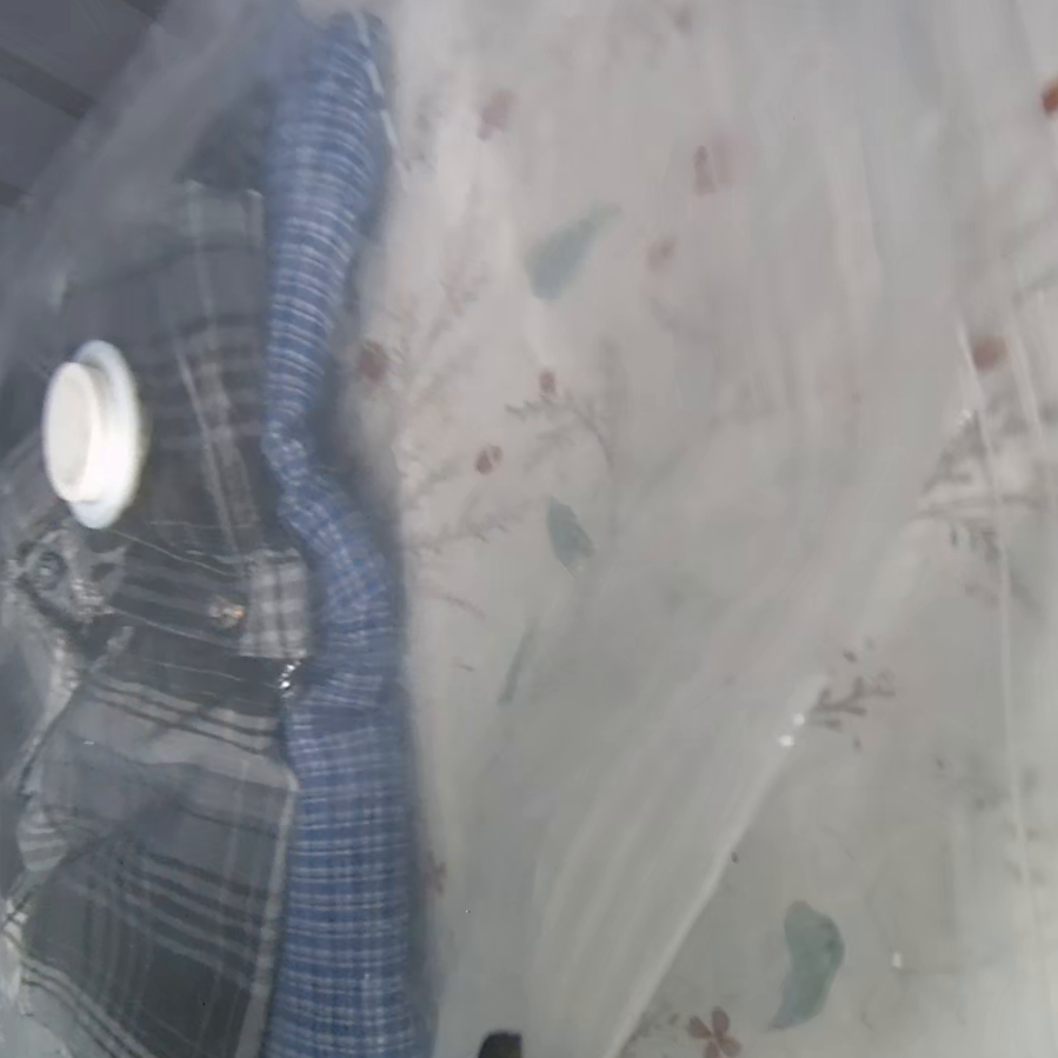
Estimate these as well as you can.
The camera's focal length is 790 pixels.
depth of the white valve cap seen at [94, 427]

23.6 centimetres

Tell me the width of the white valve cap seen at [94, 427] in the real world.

3.4 centimetres

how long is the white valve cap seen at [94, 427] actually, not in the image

5.5 centimetres

